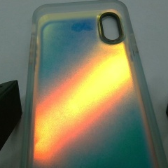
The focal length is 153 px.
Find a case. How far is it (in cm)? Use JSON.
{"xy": [87, 97], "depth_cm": 10.0}
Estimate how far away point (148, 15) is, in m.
0.13
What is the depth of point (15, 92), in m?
0.08
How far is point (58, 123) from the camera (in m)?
0.09
